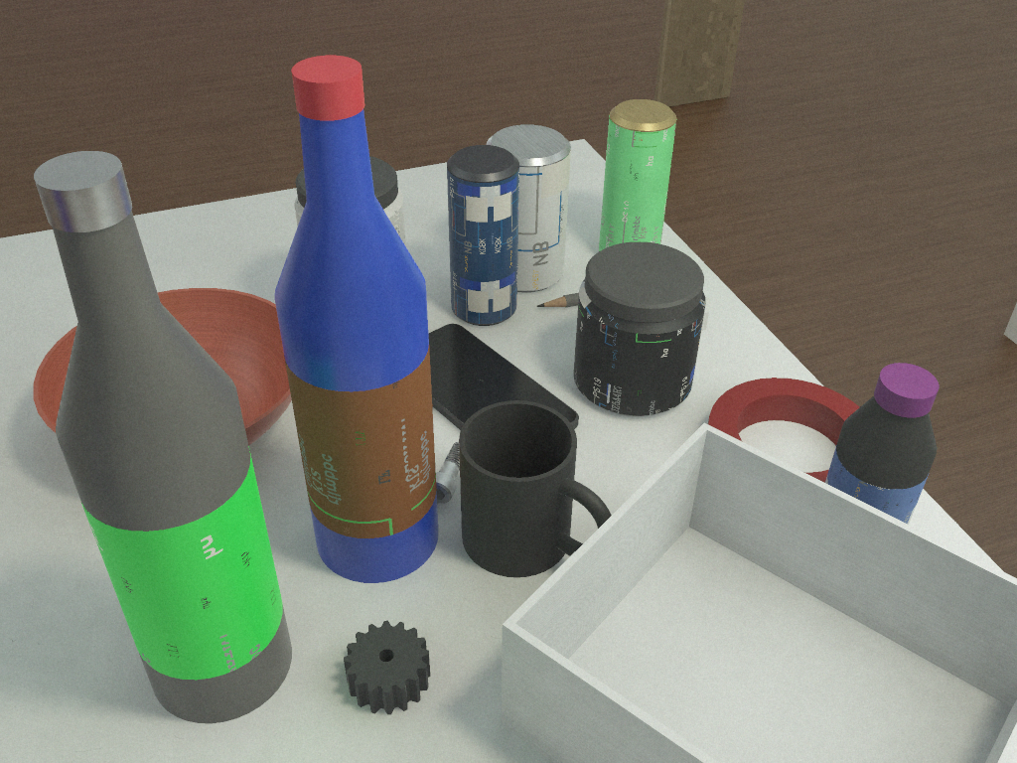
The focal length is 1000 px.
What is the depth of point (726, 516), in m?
0.60
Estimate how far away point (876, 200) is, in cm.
266.4
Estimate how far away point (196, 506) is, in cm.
42.8
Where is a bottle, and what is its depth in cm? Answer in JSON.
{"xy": [356, 346], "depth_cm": 48.2}
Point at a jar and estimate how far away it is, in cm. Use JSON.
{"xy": [639, 328], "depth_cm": 65.9}
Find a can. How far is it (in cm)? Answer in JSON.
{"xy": [637, 172], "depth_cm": 79.4}
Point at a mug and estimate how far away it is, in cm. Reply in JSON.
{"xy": [526, 508], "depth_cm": 56.2}
